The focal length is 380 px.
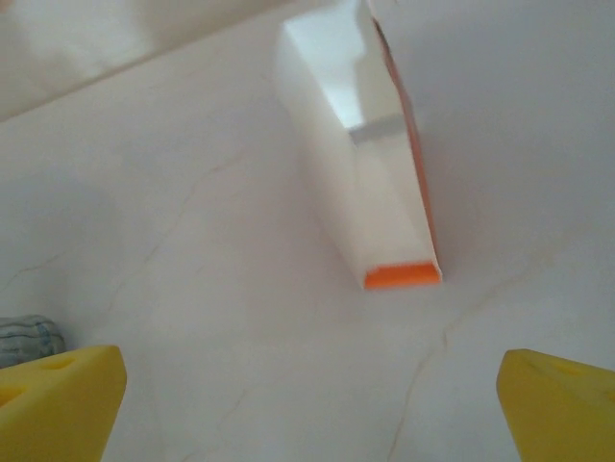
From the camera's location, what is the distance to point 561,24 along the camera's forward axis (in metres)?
0.306

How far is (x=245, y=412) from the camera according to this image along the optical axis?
0.257 meters

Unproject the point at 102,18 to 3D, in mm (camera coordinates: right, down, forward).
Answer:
(-263, -274, 482)

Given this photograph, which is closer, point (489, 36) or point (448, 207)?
point (448, 207)

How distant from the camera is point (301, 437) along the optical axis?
0.780 feet

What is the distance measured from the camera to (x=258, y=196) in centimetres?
33.9

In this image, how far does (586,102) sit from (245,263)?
0.282 metres

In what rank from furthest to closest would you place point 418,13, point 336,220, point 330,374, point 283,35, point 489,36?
1. point 418,13
2. point 489,36
3. point 336,220
4. point 330,374
5. point 283,35

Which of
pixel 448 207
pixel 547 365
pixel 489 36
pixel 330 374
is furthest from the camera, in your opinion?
pixel 489 36

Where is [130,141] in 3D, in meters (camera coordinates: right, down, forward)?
(-0.210, -0.108, 0.449)

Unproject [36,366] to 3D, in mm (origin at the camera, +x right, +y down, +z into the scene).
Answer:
(-56, 28, 78)

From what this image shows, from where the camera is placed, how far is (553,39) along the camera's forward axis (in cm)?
30.2

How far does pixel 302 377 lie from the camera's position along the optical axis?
0.254 meters

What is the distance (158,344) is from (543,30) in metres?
0.410

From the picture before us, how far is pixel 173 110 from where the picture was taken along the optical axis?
445 mm

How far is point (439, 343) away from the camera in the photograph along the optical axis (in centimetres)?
23.4

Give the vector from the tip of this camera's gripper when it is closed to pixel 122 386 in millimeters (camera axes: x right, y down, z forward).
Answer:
(-48, 6, 2)

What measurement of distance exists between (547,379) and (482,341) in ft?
0.540

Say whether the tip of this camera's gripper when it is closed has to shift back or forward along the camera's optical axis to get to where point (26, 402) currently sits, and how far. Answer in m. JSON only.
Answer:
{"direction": "back", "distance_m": 0.030}

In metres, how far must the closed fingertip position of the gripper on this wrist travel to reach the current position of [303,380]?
0.173

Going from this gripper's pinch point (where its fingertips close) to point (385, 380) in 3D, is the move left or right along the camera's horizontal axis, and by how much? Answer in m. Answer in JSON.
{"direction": "right", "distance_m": 0.049}

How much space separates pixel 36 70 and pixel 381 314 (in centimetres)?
59.9

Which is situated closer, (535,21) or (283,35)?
(283,35)

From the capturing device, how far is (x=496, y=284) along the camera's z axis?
0.237 m

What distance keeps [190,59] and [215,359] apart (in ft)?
1.250

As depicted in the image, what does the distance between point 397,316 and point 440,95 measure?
0.191 metres
